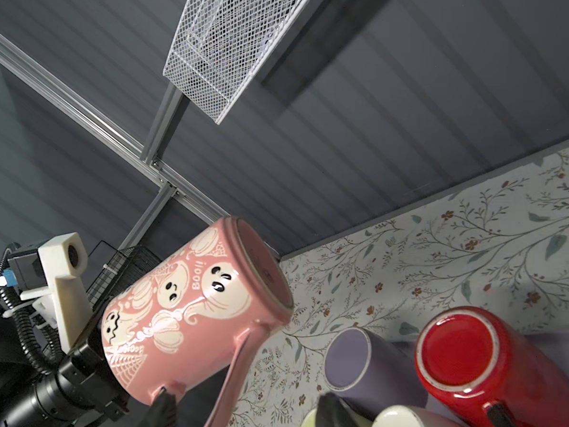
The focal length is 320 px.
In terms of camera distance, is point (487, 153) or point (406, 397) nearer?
point (406, 397)

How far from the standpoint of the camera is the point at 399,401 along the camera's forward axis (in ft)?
1.16

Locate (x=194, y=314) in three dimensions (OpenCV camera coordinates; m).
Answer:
(-0.054, 0.055, 0.181)

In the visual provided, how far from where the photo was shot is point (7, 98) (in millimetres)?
701

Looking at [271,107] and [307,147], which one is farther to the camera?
[307,147]

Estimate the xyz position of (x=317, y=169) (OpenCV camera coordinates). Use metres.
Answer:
(0.062, -0.083, 0.673)

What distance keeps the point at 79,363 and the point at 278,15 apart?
1.207ft

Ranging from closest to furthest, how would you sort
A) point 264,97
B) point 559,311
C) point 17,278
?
point 17,278
point 559,311
point 264,97

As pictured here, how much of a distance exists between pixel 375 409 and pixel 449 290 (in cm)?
17.9

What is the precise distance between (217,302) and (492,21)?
434mm

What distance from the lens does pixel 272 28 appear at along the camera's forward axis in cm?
36.9

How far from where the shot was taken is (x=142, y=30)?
567 mm

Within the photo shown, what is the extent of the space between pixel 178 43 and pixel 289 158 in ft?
1.06

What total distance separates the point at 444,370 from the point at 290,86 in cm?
44.0

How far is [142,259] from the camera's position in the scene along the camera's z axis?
29.89 inches

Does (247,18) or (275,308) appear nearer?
(275,308)

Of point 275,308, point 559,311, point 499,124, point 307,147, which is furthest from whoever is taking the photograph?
point 307,147

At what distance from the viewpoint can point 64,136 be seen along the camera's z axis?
29.62 inches

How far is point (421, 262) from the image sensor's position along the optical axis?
50.7cm

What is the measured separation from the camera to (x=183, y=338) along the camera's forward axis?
0.18 metres

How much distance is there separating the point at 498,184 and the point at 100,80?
784 millimetres

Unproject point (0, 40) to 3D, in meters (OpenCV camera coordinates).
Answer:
(-0.676, -0.387, 0.703)

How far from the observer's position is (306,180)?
70.7 cm
